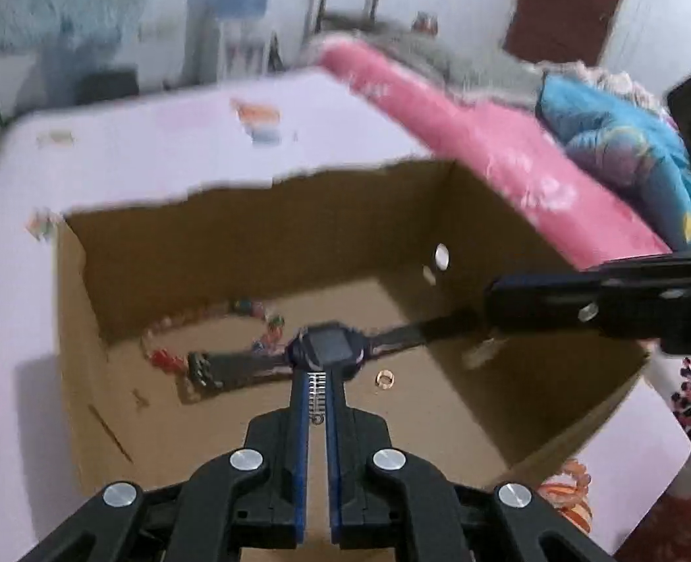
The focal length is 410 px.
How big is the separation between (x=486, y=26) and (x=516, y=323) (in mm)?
3181

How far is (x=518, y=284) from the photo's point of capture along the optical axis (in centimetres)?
14.0

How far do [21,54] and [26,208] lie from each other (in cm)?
161.0

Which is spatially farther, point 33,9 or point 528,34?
point 528,34

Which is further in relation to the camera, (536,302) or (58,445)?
(58,445)

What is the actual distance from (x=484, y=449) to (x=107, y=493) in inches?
10.33

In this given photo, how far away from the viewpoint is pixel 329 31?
72.94 inches

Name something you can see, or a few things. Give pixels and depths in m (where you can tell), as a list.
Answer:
- pale pink table (5, 273): 0.267 m
- gold ring (385, 379)
- black-strapped watch (325, 348): 0.280 m
- plain brown cardboard box (157, 273): 0.243 m
- multicoloured bead bracelet (209, 319)

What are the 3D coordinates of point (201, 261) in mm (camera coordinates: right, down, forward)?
(-96, -13, 259)

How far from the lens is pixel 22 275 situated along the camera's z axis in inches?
10.69

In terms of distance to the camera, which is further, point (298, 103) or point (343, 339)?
point (298, 103)

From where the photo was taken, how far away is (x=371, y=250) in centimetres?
34.3

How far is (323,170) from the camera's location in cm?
25.9

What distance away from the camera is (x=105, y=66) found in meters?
1.446

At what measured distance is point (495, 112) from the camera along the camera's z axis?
0.698 meters

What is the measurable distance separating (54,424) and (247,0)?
1828 millimetres

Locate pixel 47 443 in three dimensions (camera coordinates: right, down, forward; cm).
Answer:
(-19.0, 10.6, 19.3)

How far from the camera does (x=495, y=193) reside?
0.951ft
